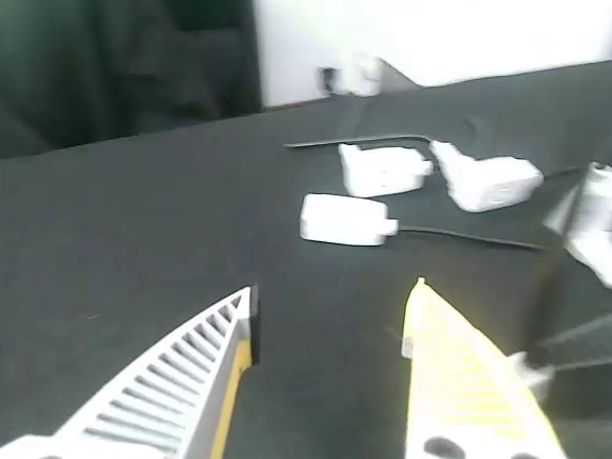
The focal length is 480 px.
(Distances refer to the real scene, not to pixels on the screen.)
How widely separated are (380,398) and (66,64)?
1.994 feet

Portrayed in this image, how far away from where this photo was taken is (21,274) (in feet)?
1.289

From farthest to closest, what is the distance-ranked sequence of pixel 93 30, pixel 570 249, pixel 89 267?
1. pixel 93 30
2. pixel 89 267
3. pixel 570 249

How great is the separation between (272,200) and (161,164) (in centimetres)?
15.8

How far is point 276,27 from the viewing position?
94.1 centimetres

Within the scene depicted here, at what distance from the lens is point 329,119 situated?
55.6 cm

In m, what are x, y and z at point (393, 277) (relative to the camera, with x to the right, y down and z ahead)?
(0.062, 0.033, 0.342)

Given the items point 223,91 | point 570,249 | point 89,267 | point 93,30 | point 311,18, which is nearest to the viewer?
point 570,249

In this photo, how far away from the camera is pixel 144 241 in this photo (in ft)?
1.358

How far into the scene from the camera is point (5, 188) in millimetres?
523

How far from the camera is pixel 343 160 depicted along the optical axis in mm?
477

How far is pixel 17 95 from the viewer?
2.048 feet

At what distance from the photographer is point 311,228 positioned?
0.380 m

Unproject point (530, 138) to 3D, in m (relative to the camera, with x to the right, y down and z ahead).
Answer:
(0.214, -0.087, 0.467)

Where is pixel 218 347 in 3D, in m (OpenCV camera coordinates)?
(-0.020, 0.026, 0.107)

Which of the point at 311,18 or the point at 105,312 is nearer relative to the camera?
the point at 105,312

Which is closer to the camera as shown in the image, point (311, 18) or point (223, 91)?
point (223, 91)

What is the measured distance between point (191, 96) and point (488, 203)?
1.729 ft

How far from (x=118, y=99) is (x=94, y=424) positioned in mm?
695

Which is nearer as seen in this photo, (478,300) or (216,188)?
(478,300)

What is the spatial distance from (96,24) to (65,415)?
0.543 m

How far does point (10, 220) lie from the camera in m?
0.465

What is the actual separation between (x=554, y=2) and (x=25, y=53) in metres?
0.959
